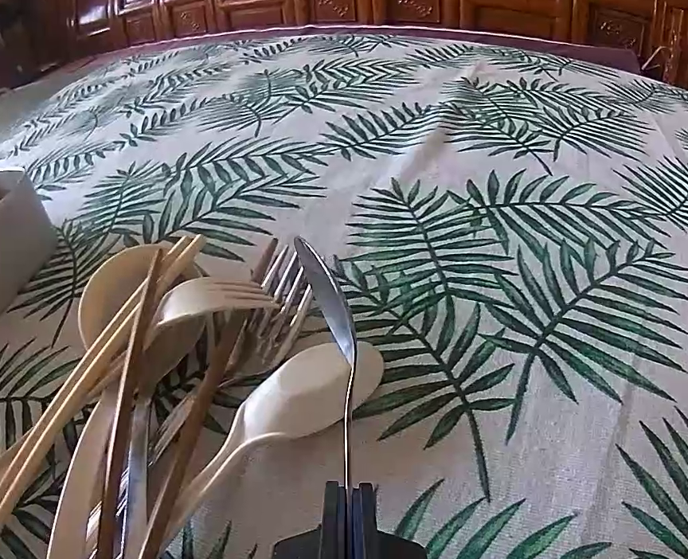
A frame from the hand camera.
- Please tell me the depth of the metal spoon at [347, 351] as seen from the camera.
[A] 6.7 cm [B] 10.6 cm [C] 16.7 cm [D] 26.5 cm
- C
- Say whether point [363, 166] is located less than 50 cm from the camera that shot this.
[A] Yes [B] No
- A
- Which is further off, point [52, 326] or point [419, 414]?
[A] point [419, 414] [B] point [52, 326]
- B
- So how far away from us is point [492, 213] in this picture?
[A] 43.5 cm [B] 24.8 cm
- B
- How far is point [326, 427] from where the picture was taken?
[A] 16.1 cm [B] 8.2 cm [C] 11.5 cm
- A
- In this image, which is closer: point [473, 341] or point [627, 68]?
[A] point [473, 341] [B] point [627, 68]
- A
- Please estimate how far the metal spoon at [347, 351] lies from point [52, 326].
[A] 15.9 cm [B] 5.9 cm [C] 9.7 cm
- A
